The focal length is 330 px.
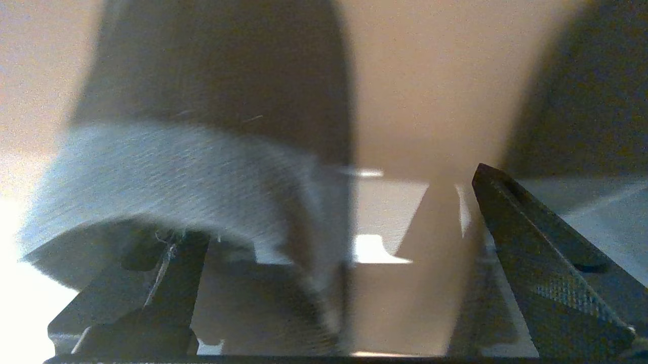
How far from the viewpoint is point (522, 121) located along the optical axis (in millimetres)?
141

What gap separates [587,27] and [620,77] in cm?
2.7

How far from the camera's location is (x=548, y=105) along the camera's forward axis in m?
0.142

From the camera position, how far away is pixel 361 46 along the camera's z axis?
5.57 inches

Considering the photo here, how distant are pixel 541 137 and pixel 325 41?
0.336 ft

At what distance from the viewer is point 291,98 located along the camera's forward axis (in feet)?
0.421

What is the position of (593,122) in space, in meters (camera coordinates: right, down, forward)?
(0.119, -0.027, 0.142)

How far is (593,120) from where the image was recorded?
5.61 inches

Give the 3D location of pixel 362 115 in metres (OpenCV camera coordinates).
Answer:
(0.016, -0.029, 0.139)

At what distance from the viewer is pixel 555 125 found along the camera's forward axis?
0.142 m

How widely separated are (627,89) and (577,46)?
29 mm

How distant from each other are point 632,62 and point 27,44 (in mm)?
259

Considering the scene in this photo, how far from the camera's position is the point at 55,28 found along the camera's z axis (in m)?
0.134

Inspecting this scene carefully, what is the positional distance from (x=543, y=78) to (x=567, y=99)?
0.047 ft

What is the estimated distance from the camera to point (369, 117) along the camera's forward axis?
0.139 m

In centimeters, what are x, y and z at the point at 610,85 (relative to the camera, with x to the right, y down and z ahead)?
(12.7, -4.3, 14.3)

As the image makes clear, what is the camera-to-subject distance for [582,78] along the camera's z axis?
0.143 meters
